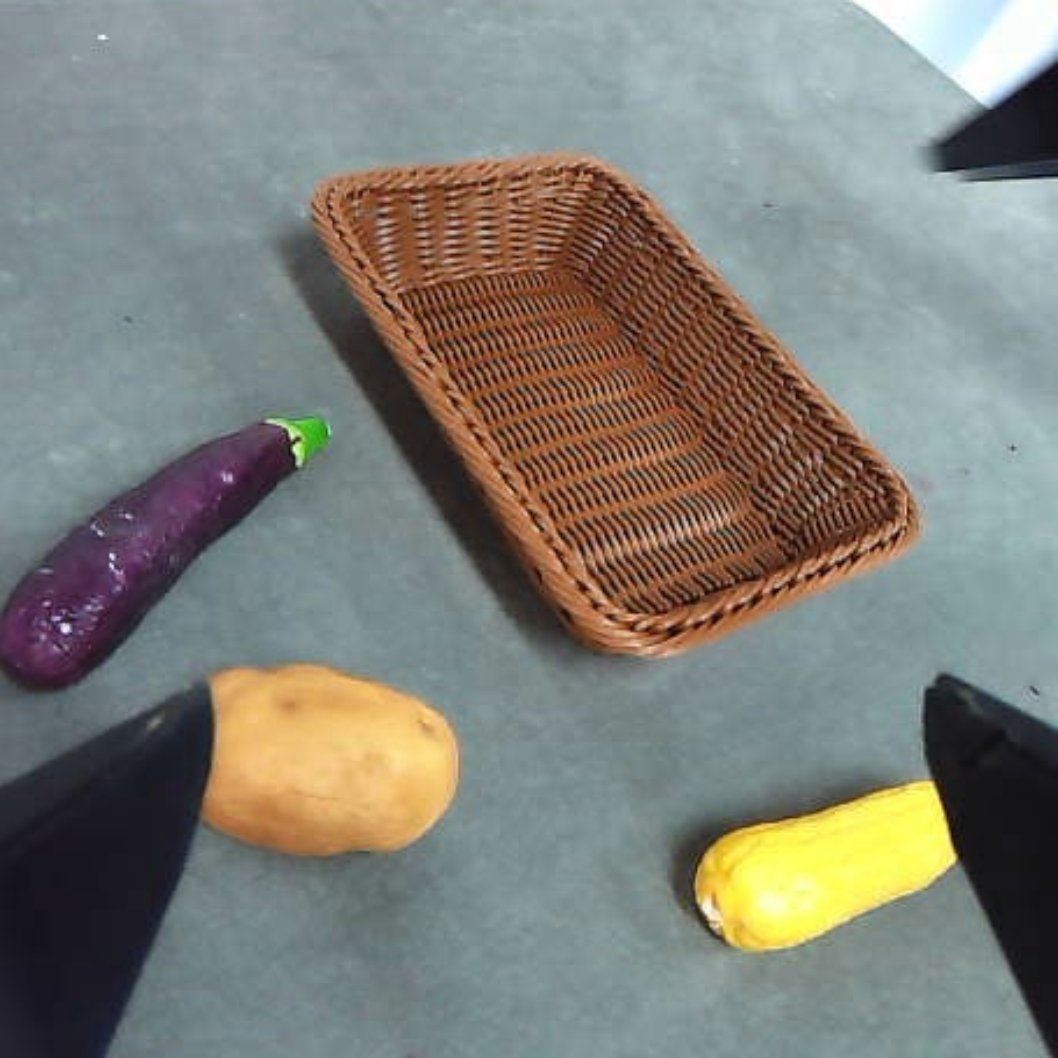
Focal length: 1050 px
open gripper how much for the purple eggplant at pixel 73,610? -> Approx. 3 centimeters
The purple eggplant at pixel 73,610: how long? -> Approx. 14 centimeters
checking depth order, the purple eggplant at pixel 73,610 or the basket at pixel 673,477 nearer the camera? -> The purple eggplant
